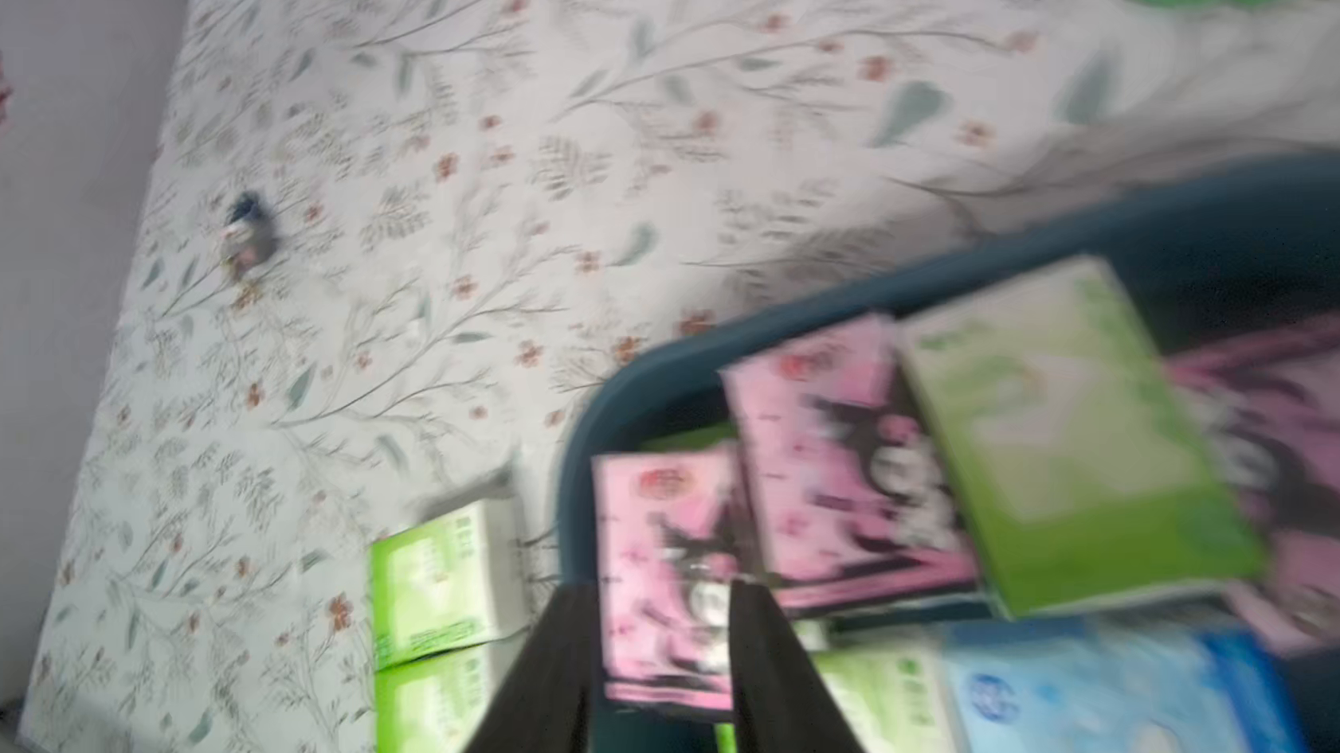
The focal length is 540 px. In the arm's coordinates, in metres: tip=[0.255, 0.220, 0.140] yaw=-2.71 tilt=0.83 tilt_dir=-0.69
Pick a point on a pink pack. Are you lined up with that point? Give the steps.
Pink pack: pixel (670, 548)
Spot straight below the gripper: (762, 561)
Offset right in the picture: about -0.028 m
Offset up in the picture: about 0.002 m
Picture right, in the arm's axes = (cos(yaw), sin(yaw)) = (cos(-2.71), sin(-2.71)) = (-0.908, -0.418)
Picture up, in the arm's axes = (-sin(yaw), cos(yaw)) = (0.418, -0.908)
Move = offset right * picture right + offset up * picture up = -0.028 * (-0.908, -0.418) + 0.002 * (0.418, -0.908) = (0.026, 0.010) m
Goal = tip + move = (0.255, 0.220) + (0.026, 0.010) = (0.281, 0.230) m
Distance to move = sqrt(0.026^2 + 0.010^2) = 0.028 m
Lined up (within 0.02 m)? 0.028 >= 0.02, so no
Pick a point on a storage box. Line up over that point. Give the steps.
Storage box: pixel (647, 376)
Spot straight below the gripper: (762, 561)
Offset right in the picture: about -0.037 m
Offset up in the picture: about 0.052 m
Picture right, in the arm's axes = (cos(yaw), sin(yaw)) = (cos(-2.71), sin(-2.71)) = (-0.908, -0.418)
Picture up, in the arm's axes = (-sin(yaw), cos(yaw)) = (0.418, -0.908)
Move = offset right * picture right + offset up * picture up = -0.037 * (-0.908, -0.418) + 0.052 * (0.418, -0.908) = (0.055, -0.032) m
Goal = tip + move = (0.255, 0.220) + (0.055, -0.032) = (0.310, 0.188) m
Distance to move = sqrt(0.055^2 + (-0.032)^2) = 0.064 m
Already lined up (within 0.02 m)? 0.064 >= 0.02, so no
